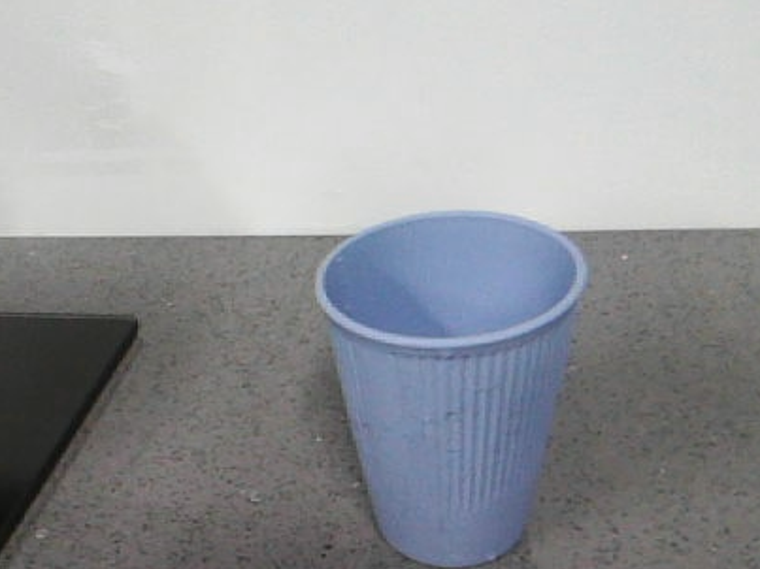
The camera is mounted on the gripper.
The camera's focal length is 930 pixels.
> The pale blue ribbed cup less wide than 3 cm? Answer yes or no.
No.
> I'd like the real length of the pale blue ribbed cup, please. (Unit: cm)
12.0
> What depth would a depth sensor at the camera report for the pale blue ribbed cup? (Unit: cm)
33.4
